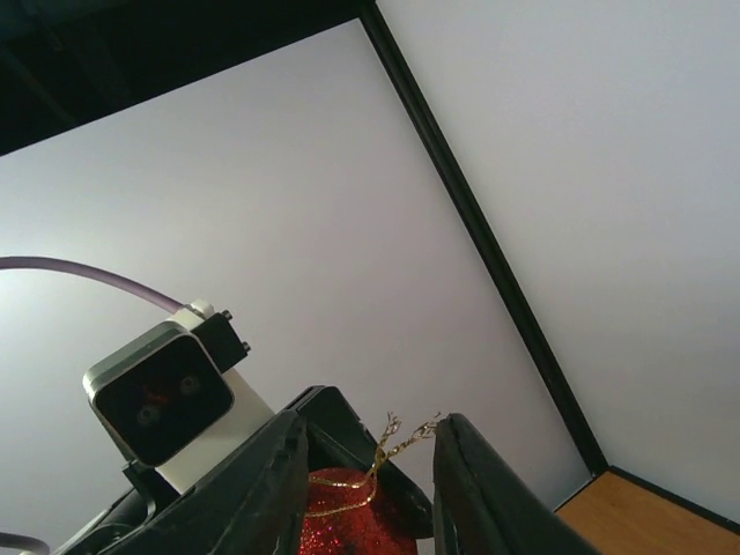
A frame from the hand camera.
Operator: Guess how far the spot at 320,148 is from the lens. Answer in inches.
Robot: About 29.8 inches
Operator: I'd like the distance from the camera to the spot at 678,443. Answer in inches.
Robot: About 25.5 inches
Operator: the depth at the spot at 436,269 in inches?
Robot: About 31.7 inches
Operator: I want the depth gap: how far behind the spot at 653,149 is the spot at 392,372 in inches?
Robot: About 12.3 inches
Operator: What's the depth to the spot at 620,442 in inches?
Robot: About 30.6 inches
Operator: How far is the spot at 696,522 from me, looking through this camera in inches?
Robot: About 25.3 inches
